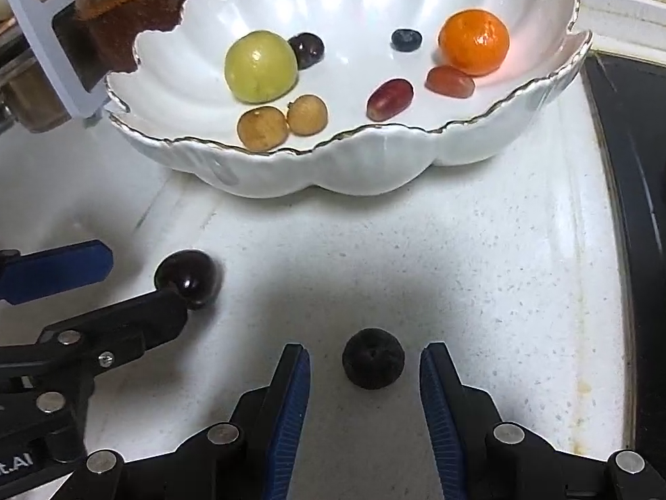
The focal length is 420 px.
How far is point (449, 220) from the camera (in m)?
0.189
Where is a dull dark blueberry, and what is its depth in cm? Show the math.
Pixel: (372, 357)
Endpoints: (345, 373), (401, 344)
Span in pixels = sqrt((401 - 345)^2 + (373 - 344)^2) = 63 px
True span: about 2.3 cm
Depth = focal length * true span / span in pixels = 420 * 2.3 / 63 = 15.3 cm
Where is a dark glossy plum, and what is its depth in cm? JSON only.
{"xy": [186, 275], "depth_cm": 16.5}
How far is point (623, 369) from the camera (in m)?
0.133
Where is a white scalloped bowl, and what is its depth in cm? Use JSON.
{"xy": [290, 177], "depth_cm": 15.6}
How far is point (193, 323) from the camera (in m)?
0.174
